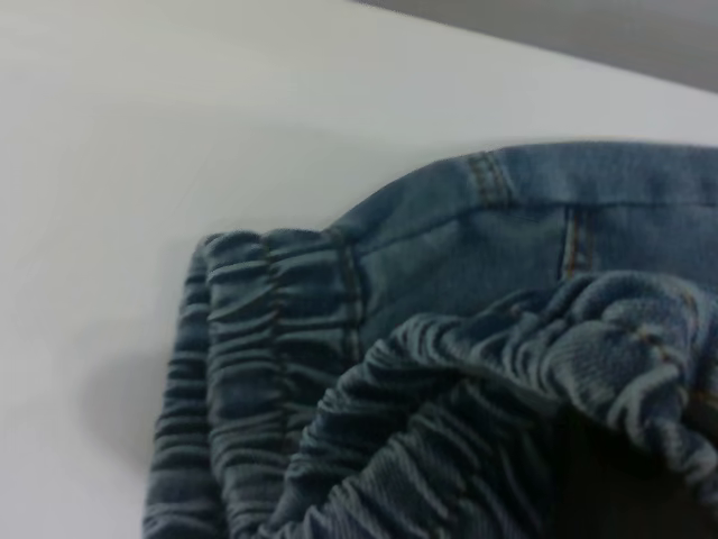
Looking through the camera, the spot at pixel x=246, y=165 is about 228mm away.
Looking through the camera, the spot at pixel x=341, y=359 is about 203mm away.
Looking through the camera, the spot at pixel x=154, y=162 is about 221mm away.
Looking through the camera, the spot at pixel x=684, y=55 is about 312mm away.
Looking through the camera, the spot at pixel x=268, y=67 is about 242mm away.
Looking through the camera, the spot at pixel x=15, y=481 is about 183mm away.
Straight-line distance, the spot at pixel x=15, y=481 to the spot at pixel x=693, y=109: 277mm.
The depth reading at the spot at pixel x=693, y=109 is 284mm.
